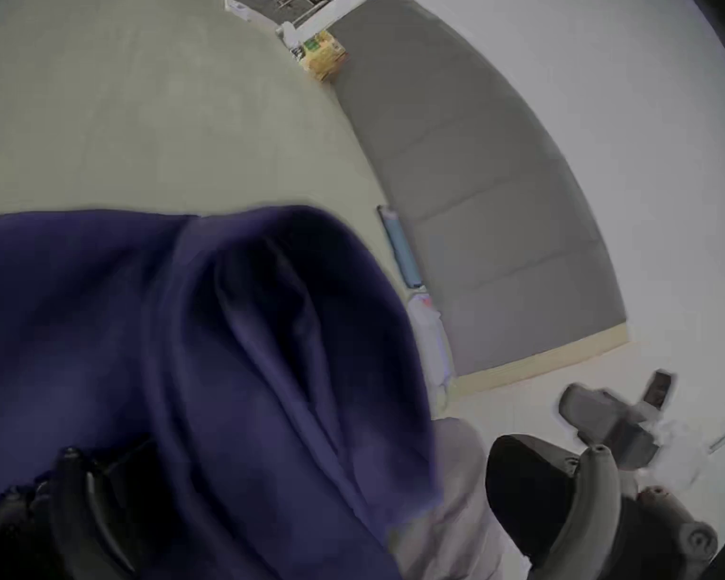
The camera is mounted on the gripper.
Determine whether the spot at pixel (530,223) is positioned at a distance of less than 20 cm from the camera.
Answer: No
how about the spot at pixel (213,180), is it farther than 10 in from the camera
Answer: No
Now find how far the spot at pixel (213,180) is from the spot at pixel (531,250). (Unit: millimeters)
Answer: Roughly 484 mm
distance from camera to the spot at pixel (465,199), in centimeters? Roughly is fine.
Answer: Roughly 48 cm
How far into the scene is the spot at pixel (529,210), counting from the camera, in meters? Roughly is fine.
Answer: Roughly 0.42 m
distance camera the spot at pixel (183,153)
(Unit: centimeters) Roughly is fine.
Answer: Roughly 17 cm
